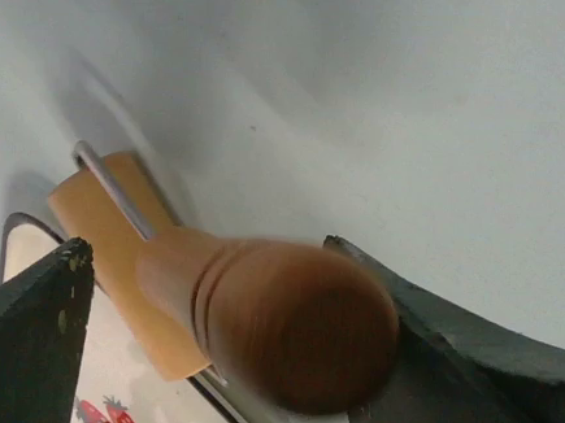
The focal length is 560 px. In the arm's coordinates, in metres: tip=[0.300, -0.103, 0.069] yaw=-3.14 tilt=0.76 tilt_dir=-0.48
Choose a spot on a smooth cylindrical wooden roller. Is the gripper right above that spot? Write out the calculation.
Smooth cylindrical wooden roller: at (286, 312)
Where the gripper would land: (311, 170)
Offset right in the picture ≈ 0.045 m (measured parallel to the ground, though from here the point appears left of the landing spot)
Offset up in the picture ≈ 0.033 m (measured parallel to the ground, though from here the point appears below the landing spot)
Picture right, in the arm's axes = (cos(yaw), sin(yaw)) = (cos(-3.14), sin(-3.14)) = (-1.000, -0.002)
Picture up, in the arm's axes = (-sin(yaw), cos(yaw)) = (0.002, -1.000)
Move = offset right * picture right + offset up * picture up = 0.045 * (-1.000, -0.002) + 0.033 * (0.002, -1.000) = (-0.045, -0.033) m
New position = tip + move = (0.300, -0.103) + (-0.045, -0.033) = (0.255, -0.136) m
Distance to move = sqrt((-0.045)^2 + (-0.033)^2) = 0.056 m
Lined up (within 0.02 m)? 0.056 >= 0.02, so no
